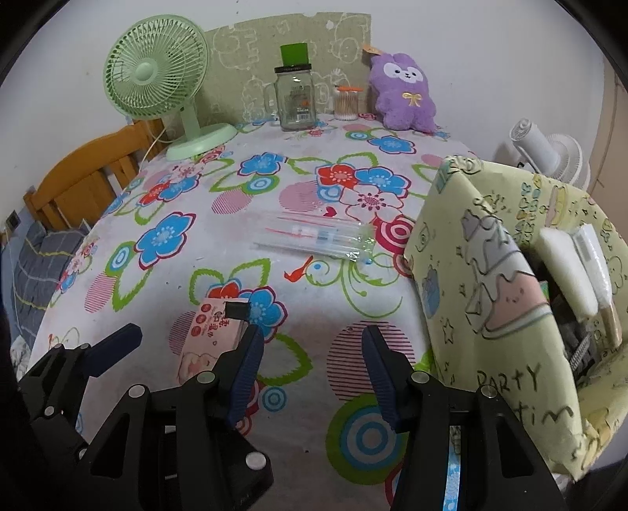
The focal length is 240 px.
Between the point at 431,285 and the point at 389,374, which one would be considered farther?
the point at 431,285

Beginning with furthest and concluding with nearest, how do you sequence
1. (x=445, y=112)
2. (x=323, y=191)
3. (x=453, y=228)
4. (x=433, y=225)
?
(x=445, y=112) → (x=323, y=191) → (x=433, y=225) → (x=453, y=228)

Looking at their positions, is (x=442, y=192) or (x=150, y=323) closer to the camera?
(x=442, y=192)

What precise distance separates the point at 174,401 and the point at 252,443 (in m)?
0.072

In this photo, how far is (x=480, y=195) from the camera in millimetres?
84

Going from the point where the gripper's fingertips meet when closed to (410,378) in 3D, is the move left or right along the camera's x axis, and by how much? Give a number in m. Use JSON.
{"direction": "right", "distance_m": 0.033}

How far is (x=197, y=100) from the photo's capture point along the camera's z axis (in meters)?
0.457

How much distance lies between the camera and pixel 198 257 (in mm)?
215

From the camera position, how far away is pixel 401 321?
15.8cm

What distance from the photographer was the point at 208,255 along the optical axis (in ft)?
0.707

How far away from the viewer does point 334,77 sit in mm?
442

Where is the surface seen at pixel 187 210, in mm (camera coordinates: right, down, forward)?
(-159, -75, 273)

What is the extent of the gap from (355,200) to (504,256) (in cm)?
19.8

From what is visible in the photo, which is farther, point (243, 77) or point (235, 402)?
point (243, 77)

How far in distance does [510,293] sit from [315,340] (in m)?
0.121

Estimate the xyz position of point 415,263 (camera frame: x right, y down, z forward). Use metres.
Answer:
(0.073, -0.004, 0.160)

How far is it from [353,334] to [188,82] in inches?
17.89

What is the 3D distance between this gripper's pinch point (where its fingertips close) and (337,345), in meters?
0.031

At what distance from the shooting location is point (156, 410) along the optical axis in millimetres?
62

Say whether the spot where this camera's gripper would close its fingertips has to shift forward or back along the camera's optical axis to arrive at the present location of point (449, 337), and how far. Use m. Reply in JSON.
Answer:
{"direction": "back", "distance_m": 0.021}

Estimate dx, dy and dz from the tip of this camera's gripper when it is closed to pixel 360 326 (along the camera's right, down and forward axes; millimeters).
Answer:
(32, 2, 30)

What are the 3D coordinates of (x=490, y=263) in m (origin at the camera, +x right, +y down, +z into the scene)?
(0.069, -0.002, 0.075)

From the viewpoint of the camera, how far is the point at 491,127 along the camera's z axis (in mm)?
487

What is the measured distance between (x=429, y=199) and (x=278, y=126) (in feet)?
1.506

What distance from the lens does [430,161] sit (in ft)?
1.026

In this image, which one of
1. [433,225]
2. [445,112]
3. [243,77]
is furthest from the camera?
[445,112]

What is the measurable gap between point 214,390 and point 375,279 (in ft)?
0.469
